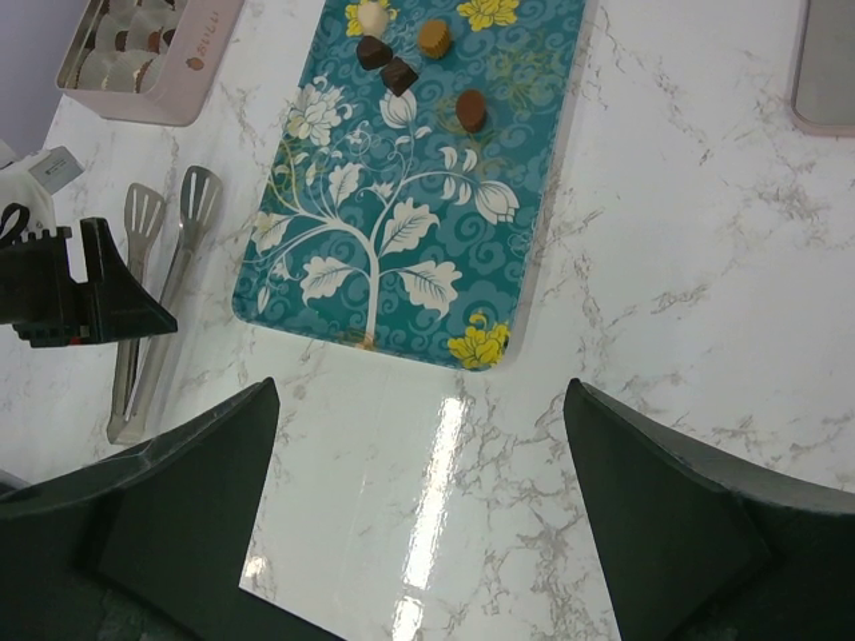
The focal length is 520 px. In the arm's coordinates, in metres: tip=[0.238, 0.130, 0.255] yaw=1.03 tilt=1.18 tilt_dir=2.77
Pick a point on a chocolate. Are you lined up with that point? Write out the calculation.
Chocolate: pixel (376, 54)
Spot straight below the gripper: (552, 438)
Error right in the image ≈ -0.134 m
Error up in the image ≈ 0.355 m
Image right, in the arm's axes = (cos(yaw), sin(yaw)) = (cos(1.03), sin(1.03)) = (0.515, 0.857)
Image up, in the arm's axes = (-sin(yaw), cos(yaw)) = (-0.857, 0.515)
Move = error right * image right + error up * image up = -0.134 * (0.515, 0.857) + 0.355 * (-0.857, 0.515) = (-0.373, 0.068) m
New position = tip + move = (0.238, 0.130) + (-0.373, 0.068) = (-0.135, 0.198) m
Distance to move = sqrt((-0.373)^2 + 0.068^2) = 0.379 m
Lined up (within 0.02 m)? 0.379 >= 0.02, so no
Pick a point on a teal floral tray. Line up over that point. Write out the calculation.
Teal floral tray: pixel (390, 243)
Spot straight below the gripper: (552, 438)
Error right in the image ≈ -0.123 m
Error up in the image ≈ 0.166 m
Image right, in the arm's axes = (cos(yaw), sin(yaw)) = (cos(1.03), sin(1.03)) = (0.515, 0.857)
Image up, in the arm's axes = (-sin(yaw), cos(yaw)) = (-0.857, 0.515)
Move = error right * image right + error up * image up = -0.123 * (0.515, 0.857) + 0.166 * (-0.857, 0.515) = (-0.206, -0.020) m
New position = tip + move = (0.238, 0.130) + (-0.206, -0.020) = (0.032, 0.110) m
Distance to move = sqrt((-0.206)^2 + (-0.020)^2) = 0.207 m
Lined up before the move (within 0.02 m)? 0.207 >= 0.02, so no
